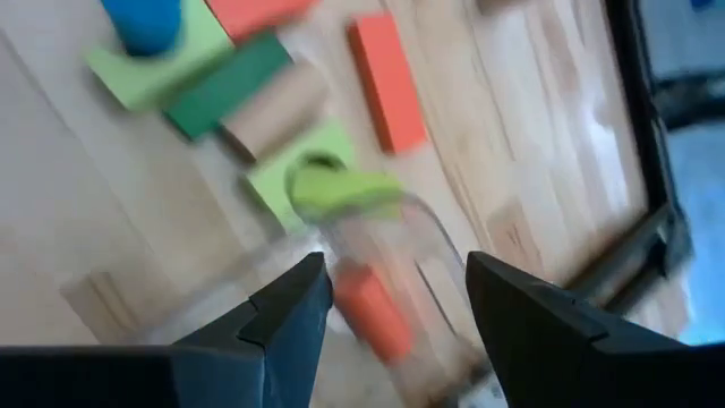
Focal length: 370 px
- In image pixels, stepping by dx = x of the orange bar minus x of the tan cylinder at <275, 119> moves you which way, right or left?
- Right
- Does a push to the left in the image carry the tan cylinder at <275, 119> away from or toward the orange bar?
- Away from
